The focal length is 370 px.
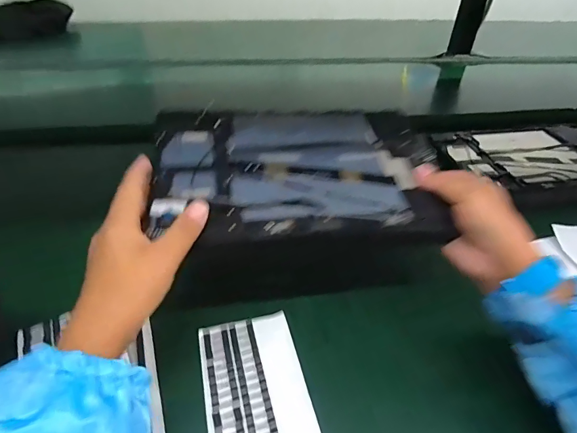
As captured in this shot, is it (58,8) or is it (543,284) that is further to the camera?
(58,8)

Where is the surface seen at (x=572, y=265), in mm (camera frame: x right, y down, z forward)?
(285, 49, 377)

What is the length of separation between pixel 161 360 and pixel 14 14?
3.465 feet

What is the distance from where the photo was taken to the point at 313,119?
1.241 ft

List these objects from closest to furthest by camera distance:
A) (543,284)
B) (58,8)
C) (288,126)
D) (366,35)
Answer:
(543,284)
(288,126)
(58,8)
(366,35)

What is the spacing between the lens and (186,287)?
1.061ft

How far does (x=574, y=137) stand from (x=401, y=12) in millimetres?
1014

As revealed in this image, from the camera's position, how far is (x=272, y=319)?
1.045 ft

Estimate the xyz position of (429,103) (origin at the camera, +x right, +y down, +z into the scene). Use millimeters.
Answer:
(381, -305, 1005)

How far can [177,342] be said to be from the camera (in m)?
0.302

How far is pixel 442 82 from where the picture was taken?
959 millimetres

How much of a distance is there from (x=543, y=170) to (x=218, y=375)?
18.18 inches

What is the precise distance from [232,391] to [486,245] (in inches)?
8.33

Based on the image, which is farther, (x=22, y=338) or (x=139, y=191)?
(x=22, y=338)

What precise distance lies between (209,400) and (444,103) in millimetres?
964

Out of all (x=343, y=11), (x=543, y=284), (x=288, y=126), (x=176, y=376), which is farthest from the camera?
(x=343, y=11)

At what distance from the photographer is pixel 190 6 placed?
156.9 centimetres

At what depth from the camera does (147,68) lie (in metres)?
1.291

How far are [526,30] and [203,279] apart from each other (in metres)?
1.950

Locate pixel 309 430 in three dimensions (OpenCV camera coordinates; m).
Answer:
(0.014, 0.143, 0.253)

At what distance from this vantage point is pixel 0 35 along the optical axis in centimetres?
91.2

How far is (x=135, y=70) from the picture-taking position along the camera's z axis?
1316 mm

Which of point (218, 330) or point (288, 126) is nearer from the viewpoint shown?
point (218, 330)
